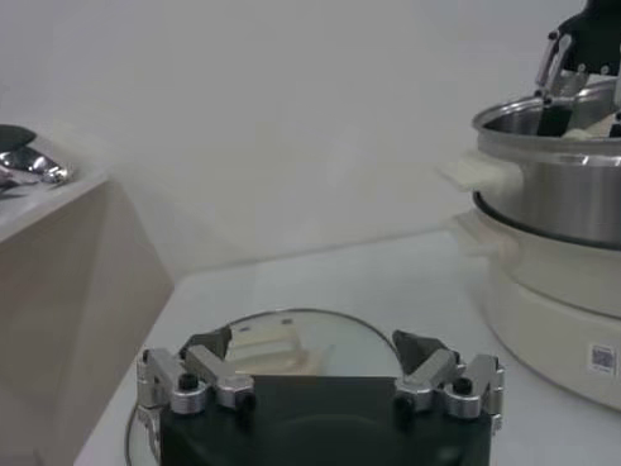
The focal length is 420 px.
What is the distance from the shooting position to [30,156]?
1.991 feet

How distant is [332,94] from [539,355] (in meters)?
0.449

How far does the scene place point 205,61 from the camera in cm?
62.2

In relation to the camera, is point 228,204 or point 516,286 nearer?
point 516,286

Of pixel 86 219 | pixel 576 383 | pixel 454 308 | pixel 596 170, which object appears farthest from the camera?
pixel 86 219

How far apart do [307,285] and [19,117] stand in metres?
0.537

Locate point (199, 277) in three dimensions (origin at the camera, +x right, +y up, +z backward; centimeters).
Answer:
(-19.1, -7.7, -70.8)

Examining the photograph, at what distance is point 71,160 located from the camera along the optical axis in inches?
26.09

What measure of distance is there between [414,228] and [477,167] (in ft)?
1.231

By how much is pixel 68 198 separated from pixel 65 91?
0.191 metres

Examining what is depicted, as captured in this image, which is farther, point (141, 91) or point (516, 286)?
point (141, 91)

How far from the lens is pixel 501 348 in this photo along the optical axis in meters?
0.422

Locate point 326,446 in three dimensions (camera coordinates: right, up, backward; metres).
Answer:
(0.005, -0.064, -0.125)

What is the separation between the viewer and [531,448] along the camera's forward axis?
0.318m

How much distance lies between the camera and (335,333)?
0.492m

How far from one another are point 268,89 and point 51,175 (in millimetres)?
353

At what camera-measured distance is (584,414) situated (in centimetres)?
33.5

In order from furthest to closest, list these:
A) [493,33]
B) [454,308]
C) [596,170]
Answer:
[493,33]
[454,308]
[596,170]

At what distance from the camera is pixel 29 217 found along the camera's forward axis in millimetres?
490

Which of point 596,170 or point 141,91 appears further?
point 141,91

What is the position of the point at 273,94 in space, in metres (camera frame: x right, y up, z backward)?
(-0.057, 0.212, -0.637)

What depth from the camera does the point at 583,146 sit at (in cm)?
26.7

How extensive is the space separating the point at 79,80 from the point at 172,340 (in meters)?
0.427
